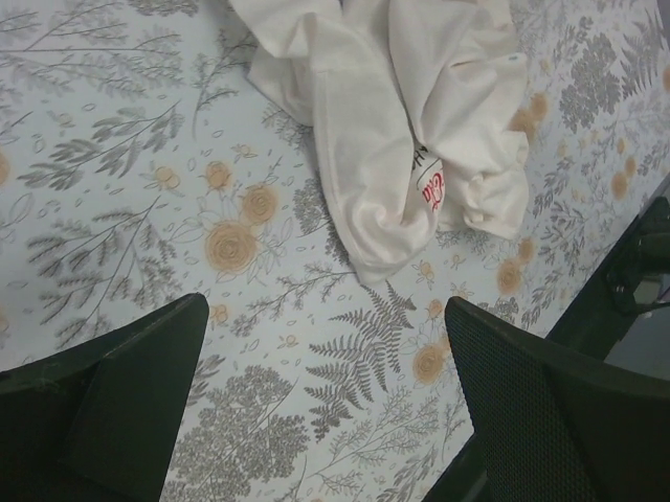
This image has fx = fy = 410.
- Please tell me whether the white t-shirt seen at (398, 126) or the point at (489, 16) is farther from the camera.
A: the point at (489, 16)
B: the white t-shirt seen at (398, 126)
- A
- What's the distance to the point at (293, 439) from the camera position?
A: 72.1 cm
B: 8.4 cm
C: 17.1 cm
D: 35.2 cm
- D
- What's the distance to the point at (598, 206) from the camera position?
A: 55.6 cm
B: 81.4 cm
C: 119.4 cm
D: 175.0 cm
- A
